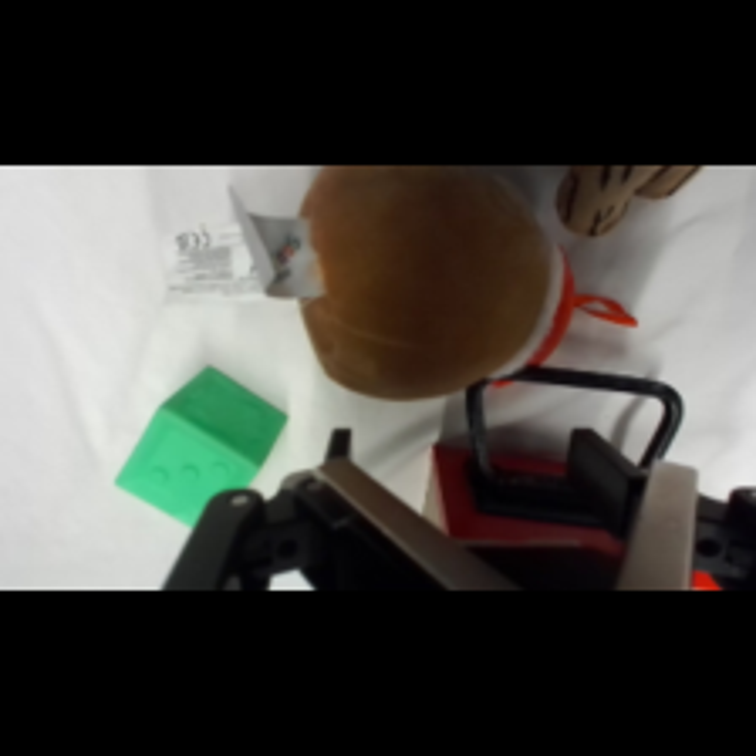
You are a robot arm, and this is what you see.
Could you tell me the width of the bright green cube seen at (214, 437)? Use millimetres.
~53 mm

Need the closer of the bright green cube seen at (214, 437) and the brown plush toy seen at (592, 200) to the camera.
The brown plush toy

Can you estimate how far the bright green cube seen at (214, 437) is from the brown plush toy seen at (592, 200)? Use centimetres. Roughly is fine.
~19 cm

